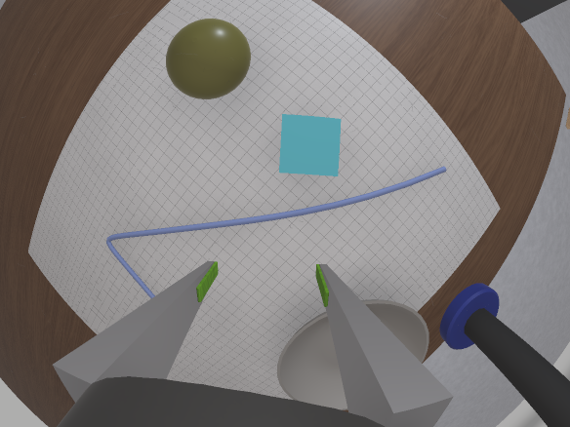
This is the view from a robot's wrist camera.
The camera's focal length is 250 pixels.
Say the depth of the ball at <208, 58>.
13.5 centimeters.
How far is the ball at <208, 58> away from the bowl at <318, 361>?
30.0 centimeters.
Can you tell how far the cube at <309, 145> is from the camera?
16.6 centimeters.
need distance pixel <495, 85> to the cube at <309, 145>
25.6 centimeters.
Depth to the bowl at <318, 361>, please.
24.3 centimeters.
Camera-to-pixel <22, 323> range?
25.3 centimeters.
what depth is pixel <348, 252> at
22.3 centimeters.
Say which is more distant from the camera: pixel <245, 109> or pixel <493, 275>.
Pixel <493, 275>.
